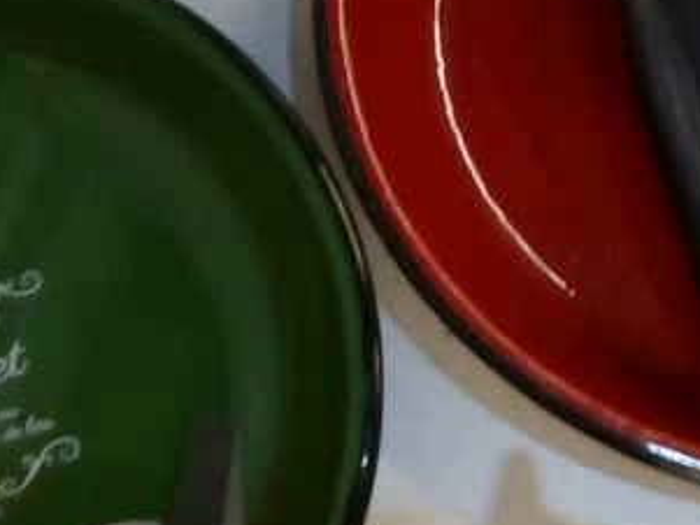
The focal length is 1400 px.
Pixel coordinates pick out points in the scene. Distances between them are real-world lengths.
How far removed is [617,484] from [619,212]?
0.226ft

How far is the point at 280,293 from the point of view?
0.352 meters

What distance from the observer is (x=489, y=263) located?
353 millimetres

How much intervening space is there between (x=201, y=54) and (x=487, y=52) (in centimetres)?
7.9

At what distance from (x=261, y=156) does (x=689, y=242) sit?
105 millimetres

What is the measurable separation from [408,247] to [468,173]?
0.144 feet

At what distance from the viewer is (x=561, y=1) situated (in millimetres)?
378

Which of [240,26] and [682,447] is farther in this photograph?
[240,26]

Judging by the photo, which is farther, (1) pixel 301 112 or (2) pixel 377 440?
(1) pixel 301 112

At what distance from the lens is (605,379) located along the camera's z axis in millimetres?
339

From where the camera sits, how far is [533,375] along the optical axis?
32.3 cm

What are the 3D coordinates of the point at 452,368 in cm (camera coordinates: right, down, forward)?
(2.6, 2.7, 36.0)

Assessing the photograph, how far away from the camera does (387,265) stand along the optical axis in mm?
364

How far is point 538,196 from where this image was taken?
14.42 inches

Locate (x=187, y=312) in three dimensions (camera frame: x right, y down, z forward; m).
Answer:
(-0.042, 0.013, 0.360)

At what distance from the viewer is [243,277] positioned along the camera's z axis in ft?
1.171

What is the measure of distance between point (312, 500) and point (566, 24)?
14.3 cm

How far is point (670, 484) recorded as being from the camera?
13.90 inches

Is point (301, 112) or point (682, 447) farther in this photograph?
point (301, 112)

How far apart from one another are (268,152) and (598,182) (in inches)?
3.45

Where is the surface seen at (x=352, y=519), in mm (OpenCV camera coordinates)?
(0, 59, 326)
